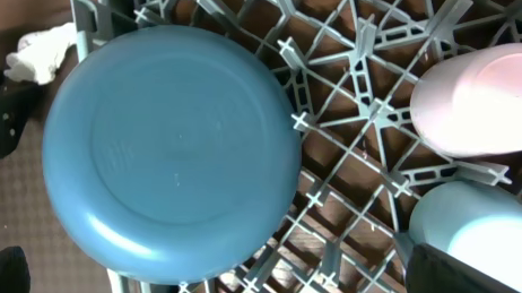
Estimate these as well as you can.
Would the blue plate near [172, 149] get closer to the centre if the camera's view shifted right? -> no
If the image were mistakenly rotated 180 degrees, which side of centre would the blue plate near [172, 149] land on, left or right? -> right
